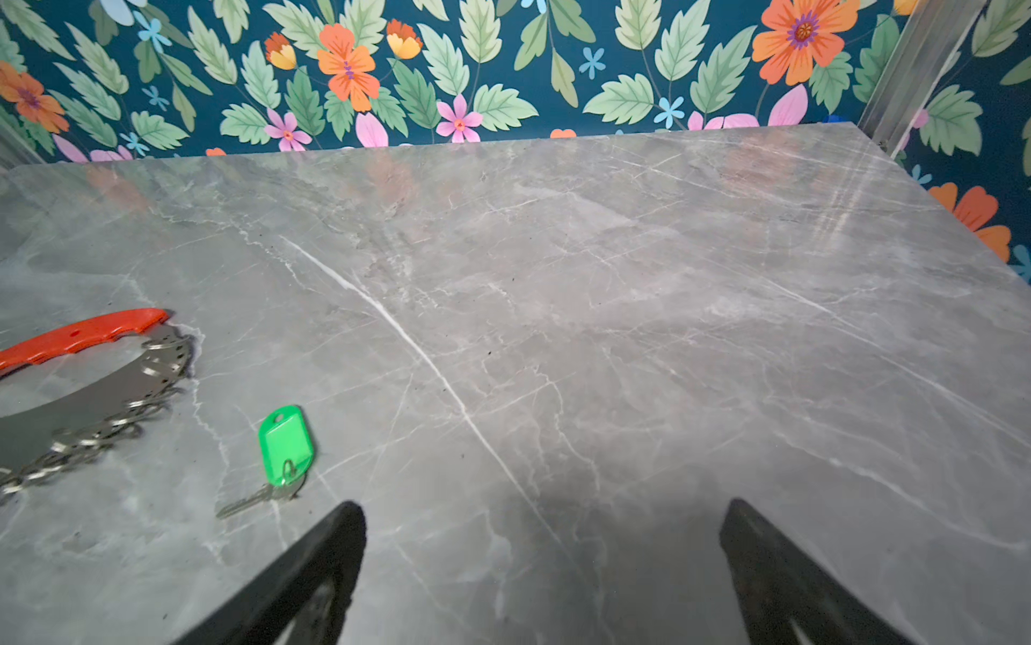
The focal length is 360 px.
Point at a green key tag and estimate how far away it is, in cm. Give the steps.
Location: (288, 453)
Endpoints: (261, 451), (310, 440)
Size in pixels = √((310 − 261)² + (451 − 440)²) = 50 px
True size ≈ 2.6 cm
Depth = focal length × true size / size in pixels = 360 × 2.6 / 50 = 18.7 cm
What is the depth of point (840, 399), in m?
0.180
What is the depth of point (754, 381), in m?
0.191
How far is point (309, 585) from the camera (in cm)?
7.4
